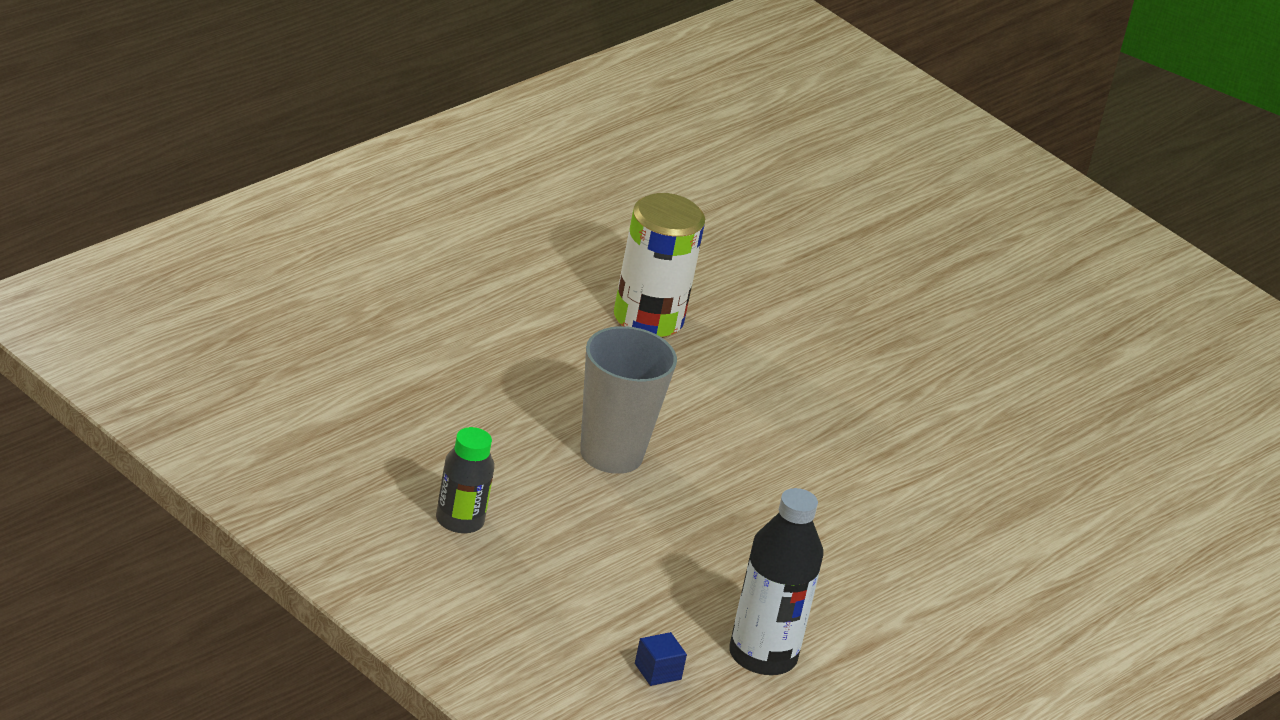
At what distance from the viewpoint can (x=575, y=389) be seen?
142.80 inches

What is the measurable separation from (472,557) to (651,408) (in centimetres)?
21.3

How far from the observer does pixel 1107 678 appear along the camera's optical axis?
3.418 m

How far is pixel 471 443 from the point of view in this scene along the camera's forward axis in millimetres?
3394

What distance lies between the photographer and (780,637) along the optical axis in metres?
3.325

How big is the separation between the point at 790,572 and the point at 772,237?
2.167ft

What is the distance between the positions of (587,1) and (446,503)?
2589 mm

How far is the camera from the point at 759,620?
3.318m

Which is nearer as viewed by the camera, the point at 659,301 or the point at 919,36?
the point at 659,301

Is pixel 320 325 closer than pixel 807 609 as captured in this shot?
No

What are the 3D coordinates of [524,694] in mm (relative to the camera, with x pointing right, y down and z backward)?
(-94, 271, -3279)

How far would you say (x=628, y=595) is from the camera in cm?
340.3

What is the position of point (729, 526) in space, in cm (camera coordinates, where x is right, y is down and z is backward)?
(7.7, 14.4, -350.2)

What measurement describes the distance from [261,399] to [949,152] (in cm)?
85.7

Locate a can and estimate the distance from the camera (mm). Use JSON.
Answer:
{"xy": [659, 263], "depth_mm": 3657}

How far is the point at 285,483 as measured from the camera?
11.318 ft

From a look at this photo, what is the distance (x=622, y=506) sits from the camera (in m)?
3.500

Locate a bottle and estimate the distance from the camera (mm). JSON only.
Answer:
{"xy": [466, 482], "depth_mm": 3402}
